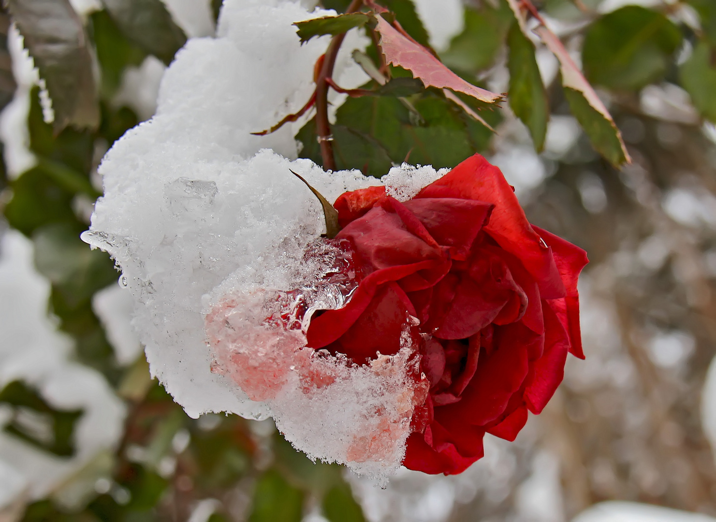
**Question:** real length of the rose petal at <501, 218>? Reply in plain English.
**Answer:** It comes to about 4.6 centimeters.

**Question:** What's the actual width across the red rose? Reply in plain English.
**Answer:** About 8.1 centimeters.

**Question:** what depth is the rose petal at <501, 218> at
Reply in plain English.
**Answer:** The camera is 21.8 centimeters from the rose petal at <501, 218>.

